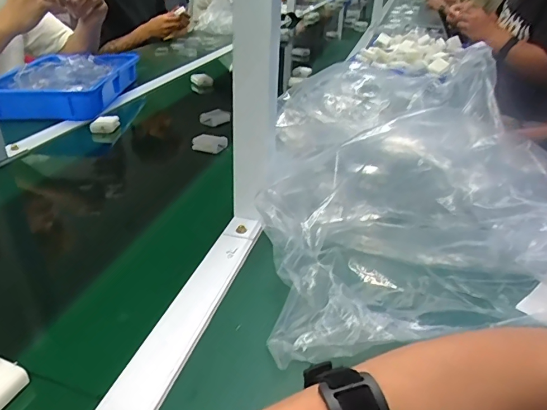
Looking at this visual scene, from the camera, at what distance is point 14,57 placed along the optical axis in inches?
43.02

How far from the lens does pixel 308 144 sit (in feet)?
2.00

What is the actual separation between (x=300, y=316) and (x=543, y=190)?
0.984 feet

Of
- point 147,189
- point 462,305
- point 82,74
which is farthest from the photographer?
point 147,189

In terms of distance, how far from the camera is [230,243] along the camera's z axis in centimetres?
48.7

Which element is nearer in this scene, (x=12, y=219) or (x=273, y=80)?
(x=273, y=80)

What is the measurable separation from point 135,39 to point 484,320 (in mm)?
1558

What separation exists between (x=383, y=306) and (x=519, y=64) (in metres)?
1.29

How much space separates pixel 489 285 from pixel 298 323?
0.20 metres

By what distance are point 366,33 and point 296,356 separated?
2.06 metres

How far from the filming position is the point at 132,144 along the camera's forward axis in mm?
1768

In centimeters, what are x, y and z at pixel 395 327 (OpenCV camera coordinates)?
(9.8, 9.8, 35.3)

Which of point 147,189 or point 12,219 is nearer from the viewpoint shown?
point 12,219

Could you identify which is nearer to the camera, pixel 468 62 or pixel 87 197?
pixel 468 62

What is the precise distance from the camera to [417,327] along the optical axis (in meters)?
0.36

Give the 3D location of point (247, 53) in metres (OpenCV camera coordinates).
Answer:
(-0.027, -0.152, 0.430)

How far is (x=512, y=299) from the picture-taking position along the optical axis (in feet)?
1.40

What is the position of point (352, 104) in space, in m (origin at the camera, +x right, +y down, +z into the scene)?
(0.114, -0.145, 0.631)

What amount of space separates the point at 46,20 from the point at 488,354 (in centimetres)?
123.6

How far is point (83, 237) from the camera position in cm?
141.0

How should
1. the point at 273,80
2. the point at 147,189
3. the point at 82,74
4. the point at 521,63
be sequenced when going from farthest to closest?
the point at 147,189, the point at 521,63, the point at 82,74, the point at 273,80

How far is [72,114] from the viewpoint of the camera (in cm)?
80.2

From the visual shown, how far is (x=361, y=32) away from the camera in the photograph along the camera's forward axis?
2.18m
